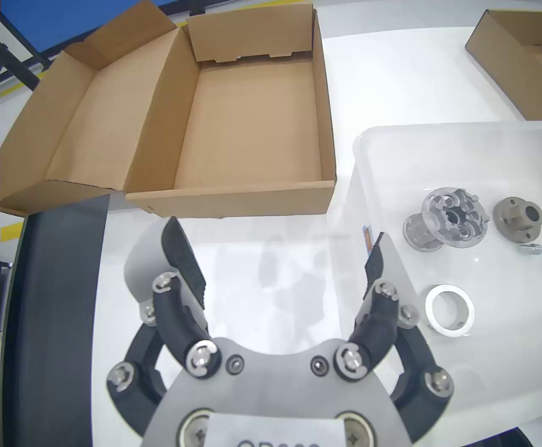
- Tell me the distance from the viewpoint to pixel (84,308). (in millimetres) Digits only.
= 271
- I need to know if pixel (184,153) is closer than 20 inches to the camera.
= Yes
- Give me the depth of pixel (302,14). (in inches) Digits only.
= 11.3
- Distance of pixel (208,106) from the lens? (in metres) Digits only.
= 0.334
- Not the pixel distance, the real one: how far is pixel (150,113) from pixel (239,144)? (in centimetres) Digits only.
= 12.3
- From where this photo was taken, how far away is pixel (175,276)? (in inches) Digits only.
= 3.4
